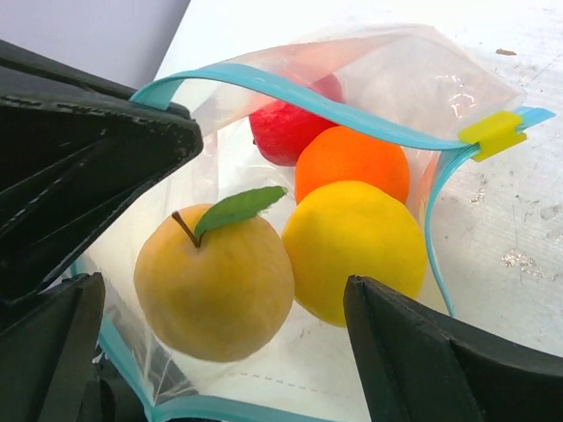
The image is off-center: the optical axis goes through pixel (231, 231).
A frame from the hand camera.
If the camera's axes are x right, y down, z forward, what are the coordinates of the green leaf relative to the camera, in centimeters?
(0.6, -1.2, 19.0)
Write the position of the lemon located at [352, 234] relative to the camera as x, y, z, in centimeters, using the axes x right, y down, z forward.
(5.6, 0.1, 19.4)
